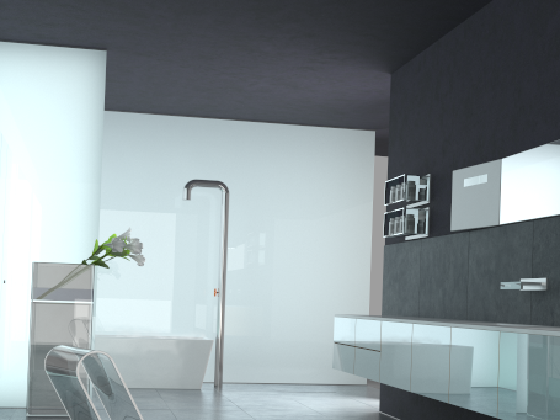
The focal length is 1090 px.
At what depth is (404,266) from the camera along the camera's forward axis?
11302 millimetres

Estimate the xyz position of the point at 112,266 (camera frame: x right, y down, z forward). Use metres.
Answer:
(-2.32, 0.80, 15.45)

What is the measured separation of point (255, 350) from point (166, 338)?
4.34ft

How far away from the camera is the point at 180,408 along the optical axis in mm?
11836

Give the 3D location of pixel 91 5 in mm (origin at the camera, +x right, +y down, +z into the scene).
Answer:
(-1676, -1823, 10091)

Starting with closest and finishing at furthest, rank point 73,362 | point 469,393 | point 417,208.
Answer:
point 73,362 < point 469,393 < point 417,208

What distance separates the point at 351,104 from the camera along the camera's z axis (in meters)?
14.3

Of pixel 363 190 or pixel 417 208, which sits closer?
pixel 417 208

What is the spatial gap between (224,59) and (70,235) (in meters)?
2.51

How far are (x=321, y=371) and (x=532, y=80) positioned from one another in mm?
8401

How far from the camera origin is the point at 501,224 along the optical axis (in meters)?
8.59

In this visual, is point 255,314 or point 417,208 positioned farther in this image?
point 255,314

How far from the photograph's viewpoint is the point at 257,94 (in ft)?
45.6

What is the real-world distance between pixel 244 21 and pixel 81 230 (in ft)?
9.61

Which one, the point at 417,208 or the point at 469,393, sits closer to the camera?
the point at 469,393

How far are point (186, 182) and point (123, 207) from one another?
0.94m

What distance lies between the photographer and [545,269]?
771cm

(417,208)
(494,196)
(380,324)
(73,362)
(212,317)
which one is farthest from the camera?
(212,317)

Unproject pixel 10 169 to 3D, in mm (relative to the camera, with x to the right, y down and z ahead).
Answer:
(-2609, -385, 10905)

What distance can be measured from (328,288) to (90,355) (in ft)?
30.9

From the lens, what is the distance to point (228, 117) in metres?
15.8

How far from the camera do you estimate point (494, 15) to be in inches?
360

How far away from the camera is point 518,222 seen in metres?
8.28
